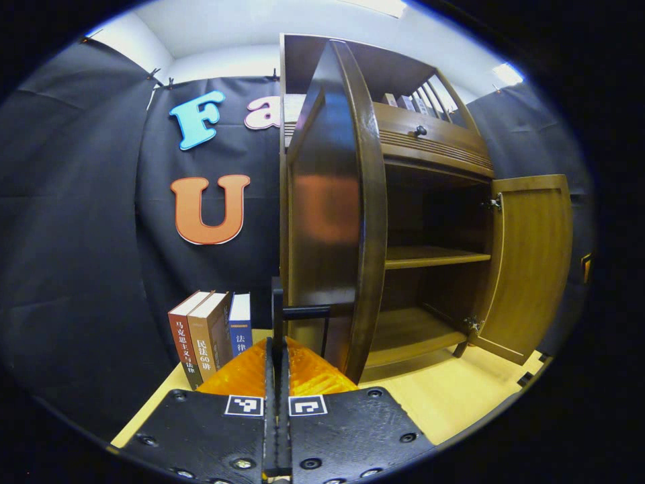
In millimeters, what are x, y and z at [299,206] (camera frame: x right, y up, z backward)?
(-31, 54, -287)

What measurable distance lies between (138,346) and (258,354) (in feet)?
2.825

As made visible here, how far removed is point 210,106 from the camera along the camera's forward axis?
694 millimetres

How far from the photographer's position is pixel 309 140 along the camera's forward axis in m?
0.221

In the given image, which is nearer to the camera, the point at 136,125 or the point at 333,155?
the point at 333,155

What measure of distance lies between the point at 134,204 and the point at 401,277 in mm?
1084

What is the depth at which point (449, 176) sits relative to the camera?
43.4 cm

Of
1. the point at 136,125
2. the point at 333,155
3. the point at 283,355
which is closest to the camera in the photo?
the point at 283,355

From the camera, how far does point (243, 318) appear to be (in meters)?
0.334

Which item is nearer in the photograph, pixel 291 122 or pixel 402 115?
pixel 291 122

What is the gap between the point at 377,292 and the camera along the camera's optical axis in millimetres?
127

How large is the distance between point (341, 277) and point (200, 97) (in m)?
1.114

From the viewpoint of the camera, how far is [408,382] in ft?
1.438

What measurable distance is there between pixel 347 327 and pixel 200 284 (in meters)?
0.797

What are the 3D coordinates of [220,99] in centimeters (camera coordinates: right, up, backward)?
(-42.7, 76.6, -70.2)

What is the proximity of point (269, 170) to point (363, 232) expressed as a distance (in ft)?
2.563

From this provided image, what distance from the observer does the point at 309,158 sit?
226mm

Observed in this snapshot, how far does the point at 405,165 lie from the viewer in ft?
1.261

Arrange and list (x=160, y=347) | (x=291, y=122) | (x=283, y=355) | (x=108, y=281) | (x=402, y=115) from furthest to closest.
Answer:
(x=160, y=347) > (x=108, y=281) > (x=402, y=115) > (x=291, y=122) > (x=283, y=355)

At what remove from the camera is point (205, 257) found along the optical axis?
742 millimetres

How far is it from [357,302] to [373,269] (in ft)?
0.082

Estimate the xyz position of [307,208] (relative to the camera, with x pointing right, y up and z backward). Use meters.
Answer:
(-0.017, 0.045, -0.246)

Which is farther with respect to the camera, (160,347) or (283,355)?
(160,347)
